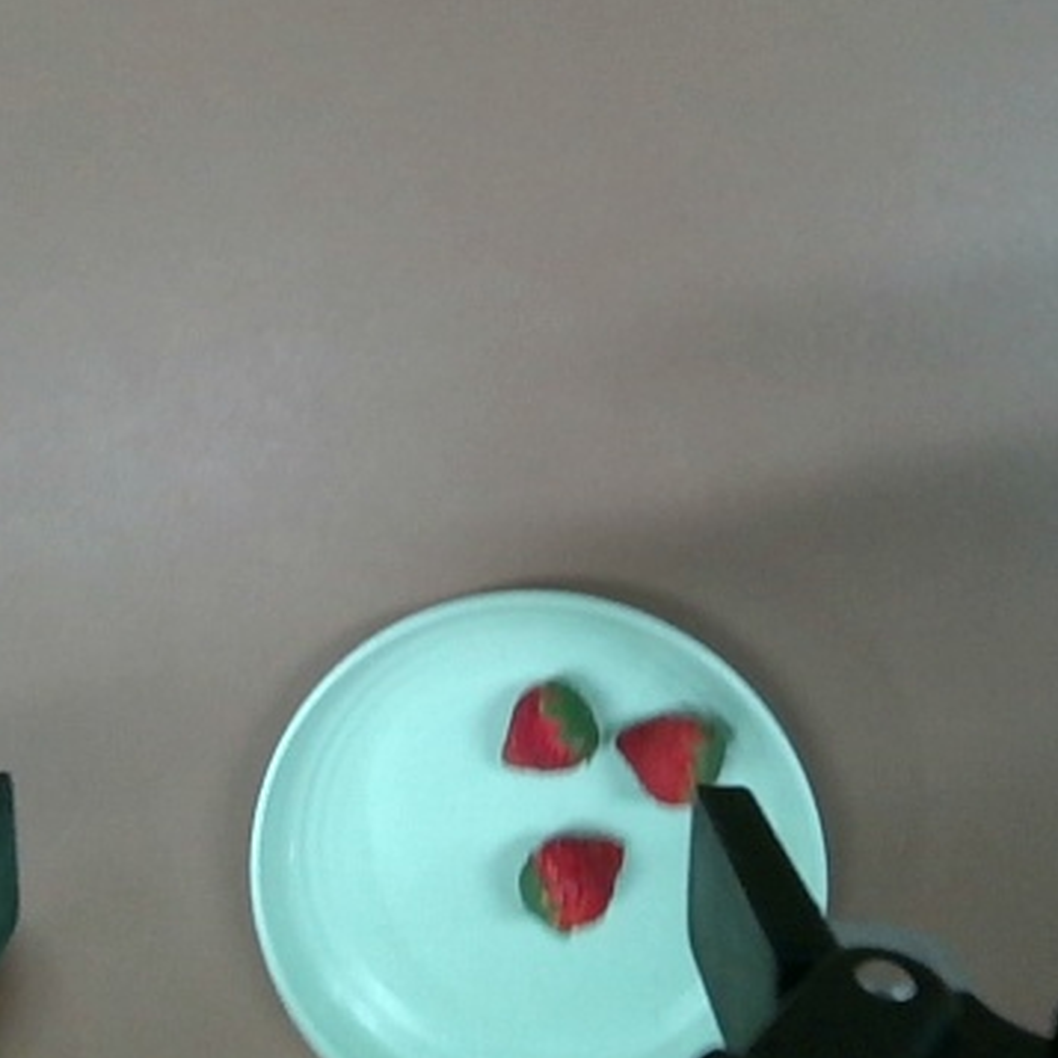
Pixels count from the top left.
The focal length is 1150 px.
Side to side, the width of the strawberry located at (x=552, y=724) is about 3.0 centimetres.
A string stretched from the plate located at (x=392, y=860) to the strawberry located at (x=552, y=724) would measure 8.9 centimetres.
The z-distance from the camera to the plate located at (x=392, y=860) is 42.3 centimetres.
